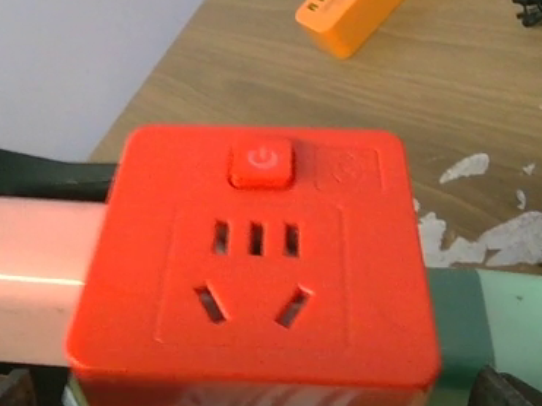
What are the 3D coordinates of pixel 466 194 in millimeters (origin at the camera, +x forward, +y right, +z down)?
(301, 102, -4)

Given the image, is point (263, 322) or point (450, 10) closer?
point (263, 322)

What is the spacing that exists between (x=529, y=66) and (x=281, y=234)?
0.27 m

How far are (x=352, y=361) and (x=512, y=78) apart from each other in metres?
0.28

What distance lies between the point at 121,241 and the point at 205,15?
0.55 meters

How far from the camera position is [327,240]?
3.97 inches

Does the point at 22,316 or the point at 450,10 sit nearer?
the point at 22,316

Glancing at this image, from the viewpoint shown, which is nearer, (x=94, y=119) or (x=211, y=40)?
(x=211, y=40)

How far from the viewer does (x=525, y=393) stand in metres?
0.08

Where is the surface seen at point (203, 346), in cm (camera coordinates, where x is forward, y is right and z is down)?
(8.8, -1.0, 2.2)

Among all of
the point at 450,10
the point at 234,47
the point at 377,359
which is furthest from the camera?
the point at 234,47

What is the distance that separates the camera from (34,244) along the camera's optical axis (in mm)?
118

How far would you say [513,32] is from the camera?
336mm

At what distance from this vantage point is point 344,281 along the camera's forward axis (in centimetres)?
9.5

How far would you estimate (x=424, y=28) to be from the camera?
1.266 ft

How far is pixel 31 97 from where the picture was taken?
2.007 ft

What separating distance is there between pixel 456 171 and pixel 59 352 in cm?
24.2

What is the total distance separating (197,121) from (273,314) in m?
0.43

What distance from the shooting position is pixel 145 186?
0.11 metres

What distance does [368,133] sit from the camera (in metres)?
0.12

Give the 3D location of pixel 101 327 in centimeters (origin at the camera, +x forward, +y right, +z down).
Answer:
(9.0, -2.7, 2.0)

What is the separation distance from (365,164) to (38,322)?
0.07 m

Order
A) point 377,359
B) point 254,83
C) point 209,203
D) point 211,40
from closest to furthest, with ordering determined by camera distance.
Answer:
1. point 377,359
2. point 209,203
3. point 254,83
4. point 211,40
